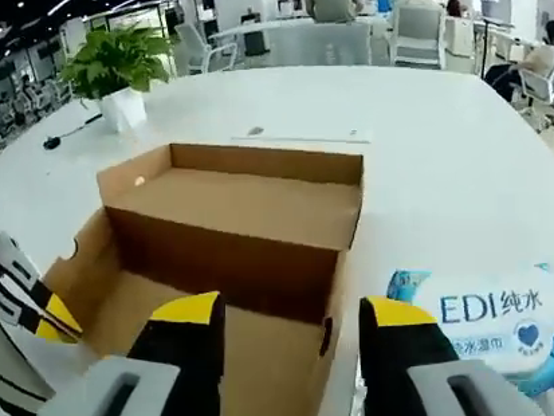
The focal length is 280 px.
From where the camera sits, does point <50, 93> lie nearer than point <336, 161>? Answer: Nope.
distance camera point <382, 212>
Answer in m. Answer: It's 0.373 m away.
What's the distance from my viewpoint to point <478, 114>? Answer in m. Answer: Depth: 0.565 m.
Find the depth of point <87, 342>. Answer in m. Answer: Somewhere near 0.255 m.
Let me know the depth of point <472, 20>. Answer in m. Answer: It's about 3.441 m away.
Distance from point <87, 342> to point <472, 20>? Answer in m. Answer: Somewhere around 6.145 m.
